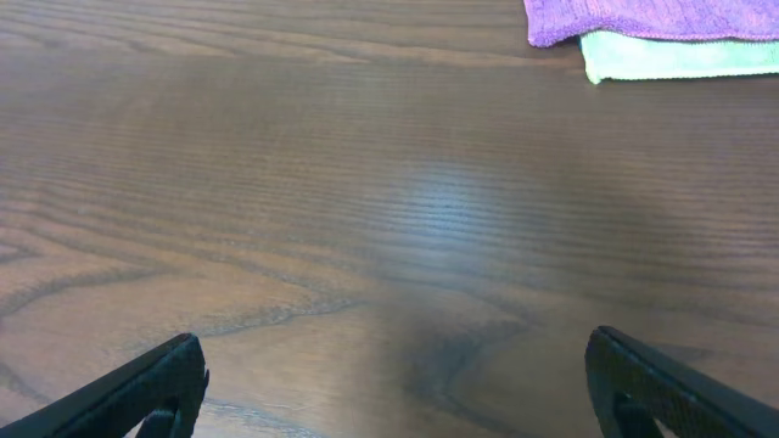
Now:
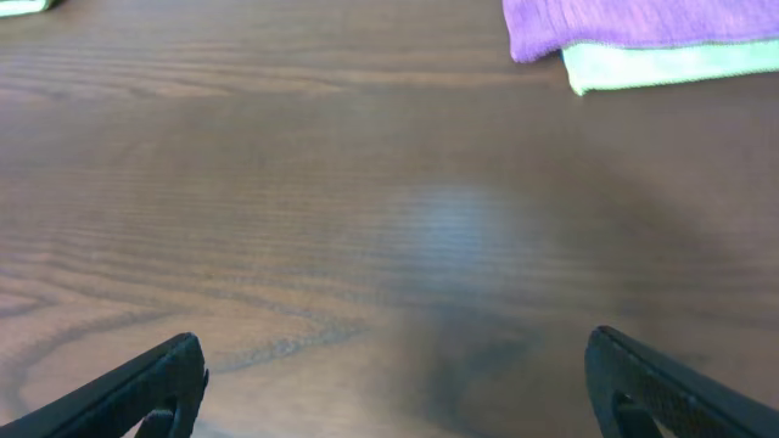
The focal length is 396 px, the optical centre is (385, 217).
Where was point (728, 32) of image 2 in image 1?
[752, 29]
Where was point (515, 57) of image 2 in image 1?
[532, 40]
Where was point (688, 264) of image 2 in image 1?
[693, 259]
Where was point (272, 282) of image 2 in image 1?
[267, 249]
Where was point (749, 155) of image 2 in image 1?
[761, 155]
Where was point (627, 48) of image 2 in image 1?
[647, 38]
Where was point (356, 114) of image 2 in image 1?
[364, 86]
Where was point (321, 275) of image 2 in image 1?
[319, 245]
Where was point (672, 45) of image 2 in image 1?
[693, 38]
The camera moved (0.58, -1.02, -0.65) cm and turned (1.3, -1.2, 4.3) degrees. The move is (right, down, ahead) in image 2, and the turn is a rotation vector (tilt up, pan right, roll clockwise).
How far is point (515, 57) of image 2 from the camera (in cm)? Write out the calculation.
Same point in image 1: (532, 40)
Lens distortion: small
Corrected for the turn = (532, 40) rotated by (-1.3, 1.2, -4.3) degrees = (527, 39)
Parallax in y = 39 − 57 = -18 px
Pixels from centre = 39 − 217 = -178 px
Depth = (focal length × move down − pixels from centre × move ahead) / parallax = (396 × (-1.02) − (-178) × (-0.65)) / (-18) = (-403.92 − 115.7) / (-18) = -519.62 / (-18) = 28.9 cm
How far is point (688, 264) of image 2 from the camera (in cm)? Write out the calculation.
Same point in image 1: (693, 259)
Lens distortion: small
Corrected for the turn = (693, 259) rotated by (-1.3, 1.2, -4.3) degrees = (710, 245)
Parallax in x = 710 − 688 = 22 px
Pixels from centre = 710 − 385 = 325 px
Depth = (focal length × move right − pixels from centre × move ahead) / parallax = (396 × 0.58 − 325 × (-0.65)) / 22 = (229.68 − (-211.25)) / 22 = 440.93 / 22 = 20.0 cm
